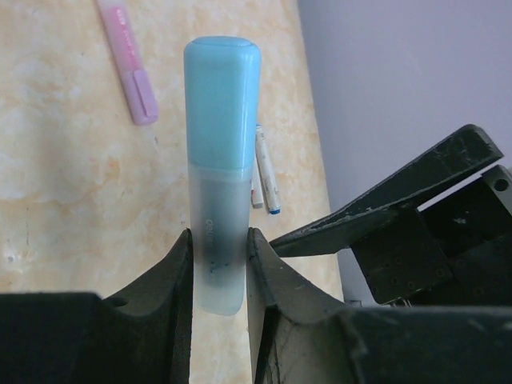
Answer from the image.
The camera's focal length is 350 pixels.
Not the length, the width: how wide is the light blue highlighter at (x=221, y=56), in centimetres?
2.2 centimetres

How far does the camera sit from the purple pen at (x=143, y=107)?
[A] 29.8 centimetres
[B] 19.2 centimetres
[A] 29.8 centimetres

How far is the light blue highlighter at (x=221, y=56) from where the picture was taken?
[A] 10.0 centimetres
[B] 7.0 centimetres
[A] 10.0 centimetres

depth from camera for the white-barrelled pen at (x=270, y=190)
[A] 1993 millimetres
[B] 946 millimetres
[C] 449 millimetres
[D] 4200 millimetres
[C] 449 millimetres

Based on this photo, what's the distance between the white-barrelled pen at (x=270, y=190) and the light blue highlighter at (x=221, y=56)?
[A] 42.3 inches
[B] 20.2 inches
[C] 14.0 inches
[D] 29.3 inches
[C] 14.0 inches

